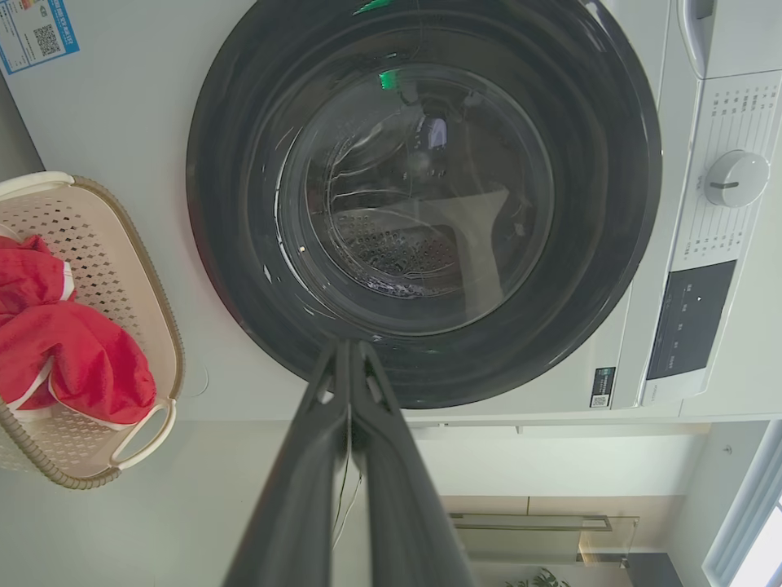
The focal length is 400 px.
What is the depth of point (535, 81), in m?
0.34
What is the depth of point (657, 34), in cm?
30.6
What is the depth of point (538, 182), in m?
0.39
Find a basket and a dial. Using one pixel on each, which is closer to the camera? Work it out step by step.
Basket: at (51, 205), depth ≈ 37.7 cm
Dial: at (740, 172), depth ≈ 33.9 cm
Depths: 33.9 < 37.7
Closer: dial
